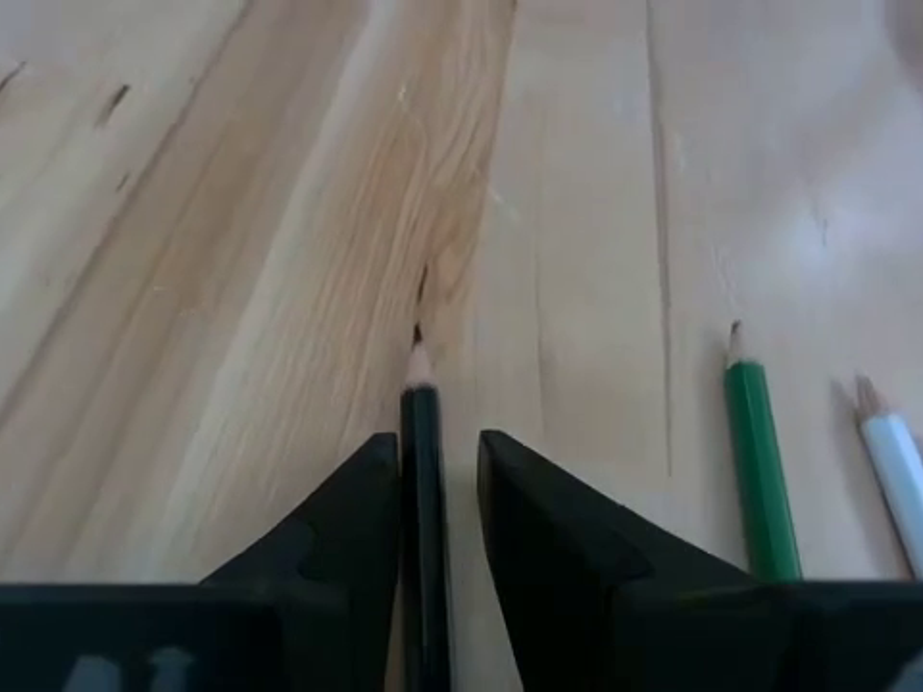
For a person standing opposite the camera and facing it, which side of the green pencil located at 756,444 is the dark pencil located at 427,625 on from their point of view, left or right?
right
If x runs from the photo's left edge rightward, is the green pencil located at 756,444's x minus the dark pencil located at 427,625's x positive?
yes
